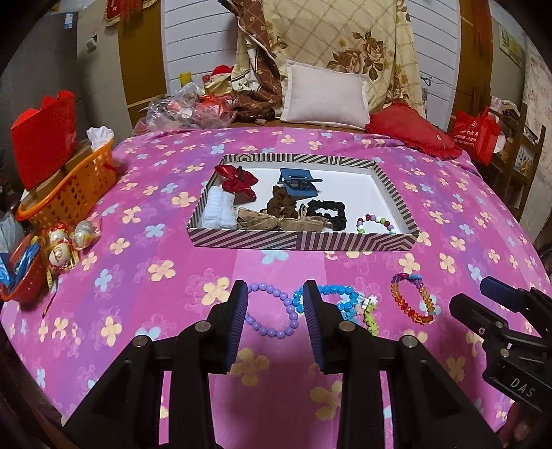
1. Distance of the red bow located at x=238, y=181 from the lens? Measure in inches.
13.4 inches
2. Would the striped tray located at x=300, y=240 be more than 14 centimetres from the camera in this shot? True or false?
true
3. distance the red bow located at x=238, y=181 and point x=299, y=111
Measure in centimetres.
65.8 centimetres
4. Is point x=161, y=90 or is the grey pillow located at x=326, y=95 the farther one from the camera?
point x=161, y=90
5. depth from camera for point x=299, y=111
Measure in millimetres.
807 millimetres
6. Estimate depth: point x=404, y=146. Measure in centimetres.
61.1 centimetres
